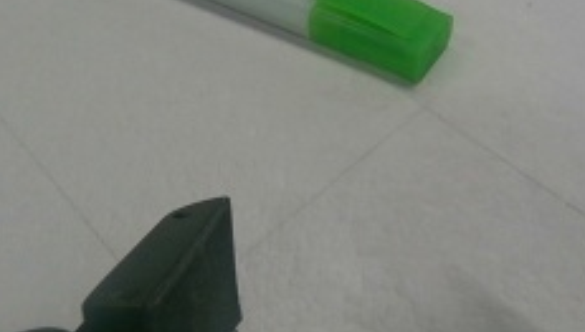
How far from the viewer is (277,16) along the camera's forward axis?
0.186 m

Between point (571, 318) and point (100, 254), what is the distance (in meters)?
0.119

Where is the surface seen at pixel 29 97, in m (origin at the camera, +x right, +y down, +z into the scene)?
(-0.082, -0.021, 0.188)

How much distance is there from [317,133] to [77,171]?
0.070m

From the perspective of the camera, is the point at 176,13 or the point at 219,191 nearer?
the point at 219,191

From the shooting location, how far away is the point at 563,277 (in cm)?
12.7

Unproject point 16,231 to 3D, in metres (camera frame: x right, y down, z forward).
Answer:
(-0.073, 0.018, 0.157)

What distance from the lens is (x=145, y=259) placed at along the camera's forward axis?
0.077 m

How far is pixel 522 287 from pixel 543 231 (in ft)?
0.057

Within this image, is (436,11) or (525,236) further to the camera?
(436,11)

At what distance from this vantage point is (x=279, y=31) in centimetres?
19.2

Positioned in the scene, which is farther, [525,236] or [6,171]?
[6,171]

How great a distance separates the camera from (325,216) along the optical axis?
14.7 centimetres

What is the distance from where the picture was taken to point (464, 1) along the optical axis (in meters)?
0.191

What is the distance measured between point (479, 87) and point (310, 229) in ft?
0.232

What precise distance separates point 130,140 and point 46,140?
26mm

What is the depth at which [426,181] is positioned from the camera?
0.149 meters

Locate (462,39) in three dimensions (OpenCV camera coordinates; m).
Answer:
(0.057, -0.042, 0.180)

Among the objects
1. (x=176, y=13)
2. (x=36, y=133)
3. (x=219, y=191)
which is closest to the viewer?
(x=219, y=191)

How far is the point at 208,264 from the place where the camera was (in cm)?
8.5

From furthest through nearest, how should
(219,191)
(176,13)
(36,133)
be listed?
1. (176,13)
2. (36,133)
3. (219,191)

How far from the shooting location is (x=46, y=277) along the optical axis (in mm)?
147

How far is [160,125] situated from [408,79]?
0.077 metres
